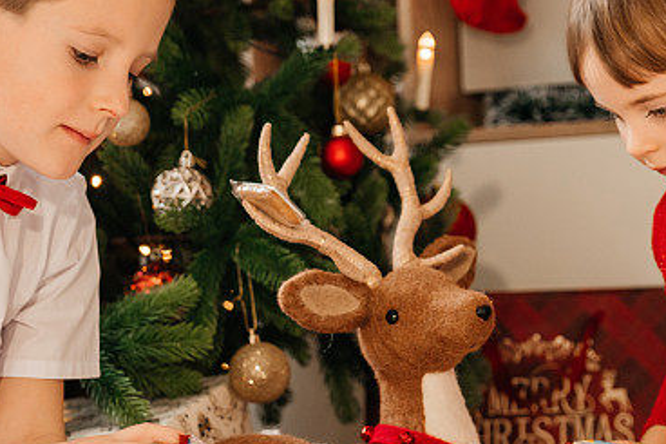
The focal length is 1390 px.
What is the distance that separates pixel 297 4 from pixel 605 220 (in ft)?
1.98

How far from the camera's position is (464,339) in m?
1.31

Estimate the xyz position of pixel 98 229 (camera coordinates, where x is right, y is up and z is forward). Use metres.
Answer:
(-0.27, -0.01, 1.60)

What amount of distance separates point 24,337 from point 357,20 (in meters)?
0.80

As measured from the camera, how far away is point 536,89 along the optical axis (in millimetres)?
2237

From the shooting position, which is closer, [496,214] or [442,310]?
[442,310]

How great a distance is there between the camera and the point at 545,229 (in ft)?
7.00

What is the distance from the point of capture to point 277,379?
155 centimetres

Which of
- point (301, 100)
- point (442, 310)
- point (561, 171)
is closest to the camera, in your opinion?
point (442, 310)

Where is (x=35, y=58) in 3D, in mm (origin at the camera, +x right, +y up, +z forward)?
(-223, 121, 1056)

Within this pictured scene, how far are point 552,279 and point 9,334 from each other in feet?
3.65

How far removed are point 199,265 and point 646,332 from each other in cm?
71

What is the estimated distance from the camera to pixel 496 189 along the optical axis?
2164 millimetres

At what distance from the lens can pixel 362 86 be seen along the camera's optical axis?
1.74 m

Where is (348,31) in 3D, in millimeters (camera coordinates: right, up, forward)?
(20, 249, 1850)

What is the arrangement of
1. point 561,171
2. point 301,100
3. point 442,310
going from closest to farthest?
point 442,310, point 301,100, point 561,171

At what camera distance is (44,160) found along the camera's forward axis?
108cm

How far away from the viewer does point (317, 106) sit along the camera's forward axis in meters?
1.77

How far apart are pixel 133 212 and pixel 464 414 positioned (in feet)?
1.67

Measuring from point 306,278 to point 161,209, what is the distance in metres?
0.28

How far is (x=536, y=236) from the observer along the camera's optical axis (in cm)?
214

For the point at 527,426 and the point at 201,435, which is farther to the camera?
the point at 527,426
